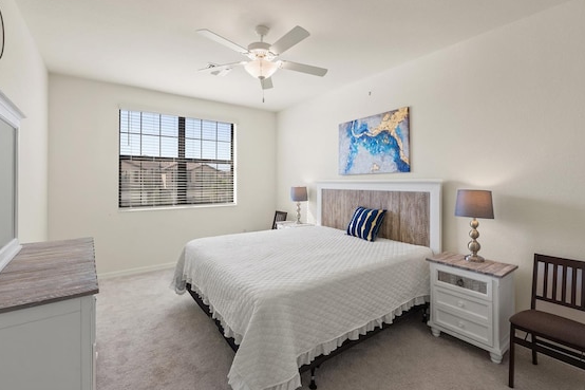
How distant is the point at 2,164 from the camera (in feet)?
5.48

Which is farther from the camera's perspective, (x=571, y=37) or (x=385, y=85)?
(x=385, y=85)

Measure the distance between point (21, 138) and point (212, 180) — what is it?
275cm

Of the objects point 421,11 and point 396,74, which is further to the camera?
point 396,74

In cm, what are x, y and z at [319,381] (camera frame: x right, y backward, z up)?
(19, -200, -128)

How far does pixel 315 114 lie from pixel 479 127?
8.29ft

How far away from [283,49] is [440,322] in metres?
2.66

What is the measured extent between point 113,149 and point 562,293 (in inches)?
204

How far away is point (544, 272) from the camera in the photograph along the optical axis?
2.17 meters

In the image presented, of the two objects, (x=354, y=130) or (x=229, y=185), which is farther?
(x=229, y=185)

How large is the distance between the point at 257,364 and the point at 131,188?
3.64 meters

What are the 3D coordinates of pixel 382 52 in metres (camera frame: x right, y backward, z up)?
(0.97, -2.92, 1.53)

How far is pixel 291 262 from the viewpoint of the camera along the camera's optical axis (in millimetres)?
2397

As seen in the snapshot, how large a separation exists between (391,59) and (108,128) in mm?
3909

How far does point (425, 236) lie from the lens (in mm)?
2996

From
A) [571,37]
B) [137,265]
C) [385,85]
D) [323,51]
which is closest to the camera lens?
[571,37]

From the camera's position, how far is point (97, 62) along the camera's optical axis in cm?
328

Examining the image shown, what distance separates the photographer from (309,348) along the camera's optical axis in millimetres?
1849

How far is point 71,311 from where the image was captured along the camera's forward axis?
50.6 inches

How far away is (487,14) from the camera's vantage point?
2219 millimetres

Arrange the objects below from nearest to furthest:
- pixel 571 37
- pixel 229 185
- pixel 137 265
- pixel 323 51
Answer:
pixel 571 37 < pixel 323 51 < pixel 137 265 < pixel 229 185

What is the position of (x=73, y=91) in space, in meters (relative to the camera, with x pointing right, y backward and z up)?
(-2.91, -3.77, 1.38)

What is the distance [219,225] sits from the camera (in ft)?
16.4
